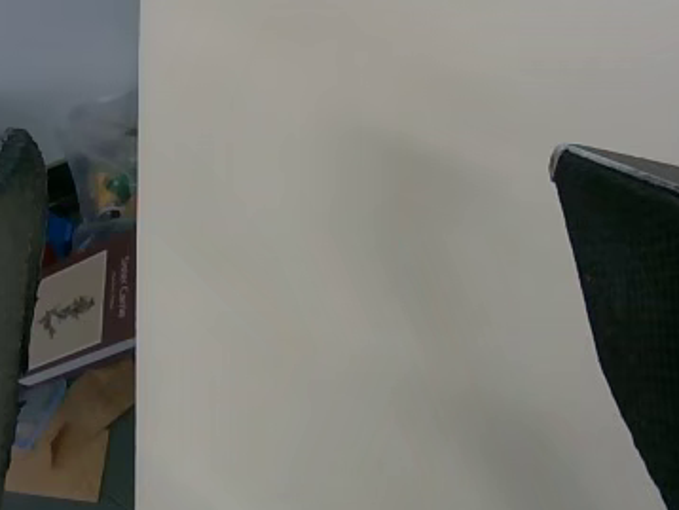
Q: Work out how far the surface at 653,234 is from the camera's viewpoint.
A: Maybe 3.1 in.
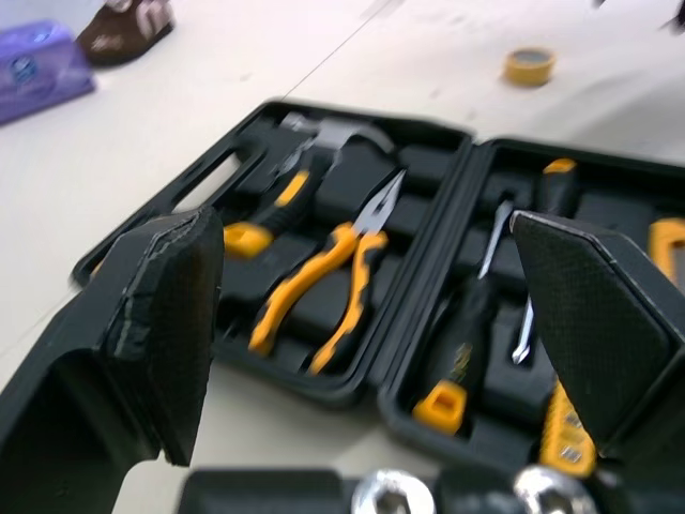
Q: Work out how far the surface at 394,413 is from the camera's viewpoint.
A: Maybe 7.1 in.
